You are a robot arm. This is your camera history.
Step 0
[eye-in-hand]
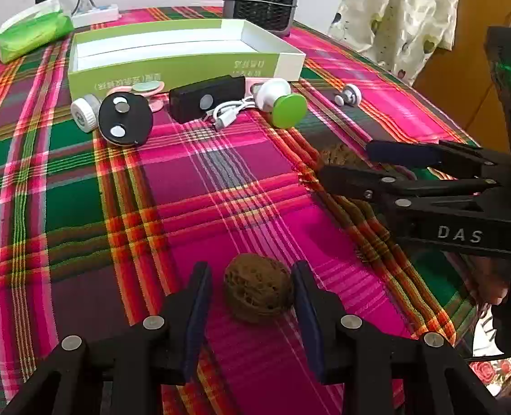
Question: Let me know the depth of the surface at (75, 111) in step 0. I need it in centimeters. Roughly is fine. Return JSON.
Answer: {"value_cm": 17}

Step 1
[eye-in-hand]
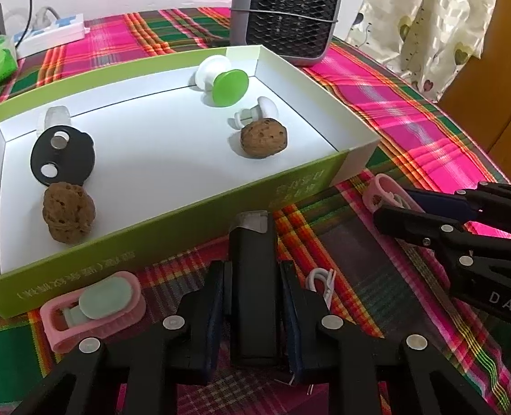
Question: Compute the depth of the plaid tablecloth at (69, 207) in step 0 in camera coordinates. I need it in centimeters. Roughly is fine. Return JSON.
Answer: {"value_cm": 14}

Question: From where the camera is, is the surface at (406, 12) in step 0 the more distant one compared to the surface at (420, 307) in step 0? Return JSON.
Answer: {"value": true}

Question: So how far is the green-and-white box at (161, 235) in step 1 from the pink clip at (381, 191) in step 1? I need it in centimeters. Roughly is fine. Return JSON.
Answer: {"value_cm": 13}

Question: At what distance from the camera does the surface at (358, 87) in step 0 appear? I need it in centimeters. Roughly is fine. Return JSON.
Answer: {"value_cm": 33}

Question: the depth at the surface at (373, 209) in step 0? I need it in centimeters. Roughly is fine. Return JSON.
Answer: {"value_cm": 18}

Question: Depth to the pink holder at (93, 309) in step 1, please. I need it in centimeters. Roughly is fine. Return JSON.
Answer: {"value_cm": 9}

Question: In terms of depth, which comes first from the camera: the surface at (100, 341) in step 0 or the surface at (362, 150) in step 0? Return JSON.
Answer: {"value": "surface at (100, 341) in step 0"}

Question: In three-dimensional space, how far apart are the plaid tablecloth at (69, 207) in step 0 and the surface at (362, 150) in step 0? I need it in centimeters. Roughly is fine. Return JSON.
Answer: {"value_cm": 23}

